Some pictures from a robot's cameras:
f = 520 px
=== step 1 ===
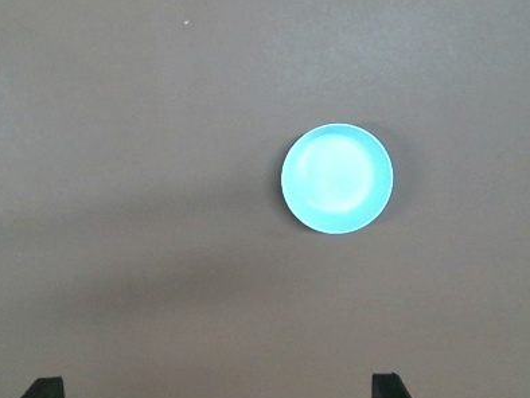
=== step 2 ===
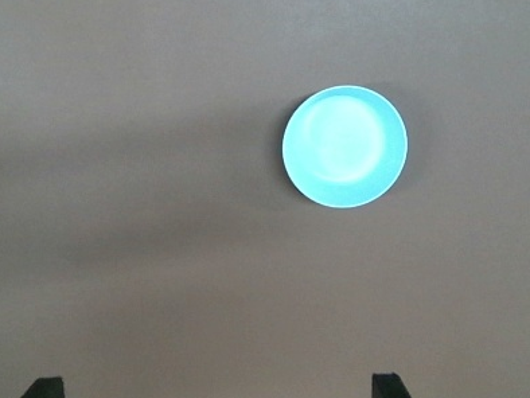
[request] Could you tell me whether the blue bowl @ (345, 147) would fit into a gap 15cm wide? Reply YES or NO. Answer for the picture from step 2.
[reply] YES.
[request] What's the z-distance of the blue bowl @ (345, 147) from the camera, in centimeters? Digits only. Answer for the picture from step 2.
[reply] 53.2
